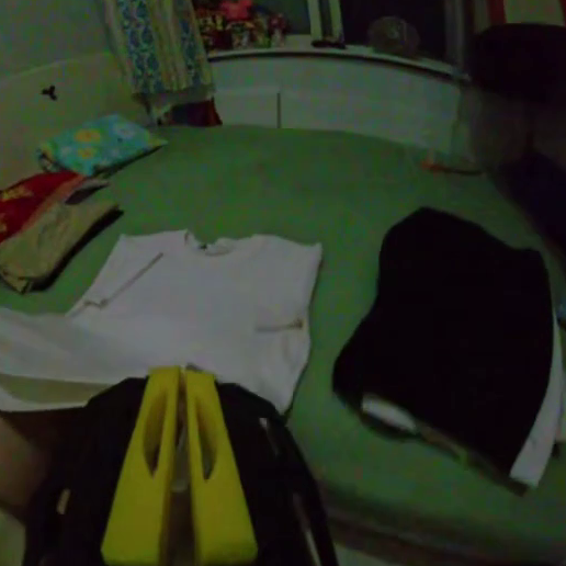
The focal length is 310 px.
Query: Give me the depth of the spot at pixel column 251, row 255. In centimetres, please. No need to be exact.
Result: 62cm, roughly.
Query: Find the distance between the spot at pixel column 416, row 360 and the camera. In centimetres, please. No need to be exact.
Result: 37cm or so.
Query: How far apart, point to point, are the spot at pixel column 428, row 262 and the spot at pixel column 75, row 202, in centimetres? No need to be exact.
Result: Around 112cm, point to point.
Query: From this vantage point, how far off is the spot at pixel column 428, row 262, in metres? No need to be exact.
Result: About 0.49m from the camera.
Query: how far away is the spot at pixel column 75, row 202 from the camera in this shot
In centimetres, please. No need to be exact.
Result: It's 98cm away.
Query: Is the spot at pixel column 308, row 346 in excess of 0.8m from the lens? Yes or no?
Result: No.
